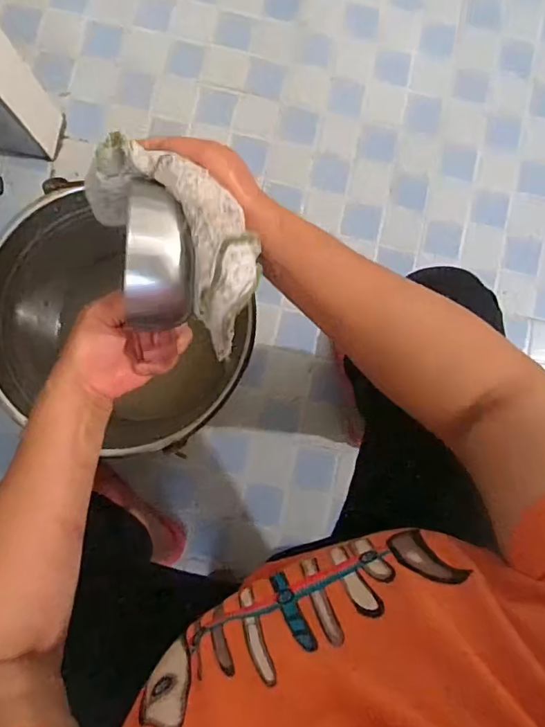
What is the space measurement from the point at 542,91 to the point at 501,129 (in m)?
0.152

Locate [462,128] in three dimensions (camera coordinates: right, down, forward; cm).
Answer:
(34.2, -42.2, 91.4)

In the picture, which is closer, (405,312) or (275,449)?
(405,312)

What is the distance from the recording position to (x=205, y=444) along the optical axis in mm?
851

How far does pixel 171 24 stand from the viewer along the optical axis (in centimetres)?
93.6

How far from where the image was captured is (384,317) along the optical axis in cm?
37.3

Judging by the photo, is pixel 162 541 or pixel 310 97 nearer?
pixel 162 541

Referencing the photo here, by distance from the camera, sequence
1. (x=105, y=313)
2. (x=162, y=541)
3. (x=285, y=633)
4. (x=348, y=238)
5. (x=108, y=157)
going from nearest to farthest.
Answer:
(x=285, y=633)
(x=108, y=157)
(x=105, y=313)
(x=162, y=541)
(x=348, y=238)

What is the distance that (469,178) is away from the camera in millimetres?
924

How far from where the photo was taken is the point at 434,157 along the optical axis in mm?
913

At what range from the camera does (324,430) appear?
858 millimetres

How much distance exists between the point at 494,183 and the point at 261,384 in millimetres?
559

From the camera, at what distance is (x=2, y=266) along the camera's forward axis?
0.605m

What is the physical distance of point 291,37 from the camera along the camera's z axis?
926mm

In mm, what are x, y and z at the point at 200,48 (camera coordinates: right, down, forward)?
(-133, -580, 935)

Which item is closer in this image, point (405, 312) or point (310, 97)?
point (405, 312)

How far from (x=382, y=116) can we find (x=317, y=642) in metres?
0.892

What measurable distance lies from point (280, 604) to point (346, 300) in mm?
218

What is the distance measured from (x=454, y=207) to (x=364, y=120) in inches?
8.90

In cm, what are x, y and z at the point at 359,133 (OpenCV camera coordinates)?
(15.8, -41.6, 92.1)

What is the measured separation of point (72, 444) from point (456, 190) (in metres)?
0.811

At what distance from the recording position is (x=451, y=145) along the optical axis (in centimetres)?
91.6

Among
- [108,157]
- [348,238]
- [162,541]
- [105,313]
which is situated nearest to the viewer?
[108,157]
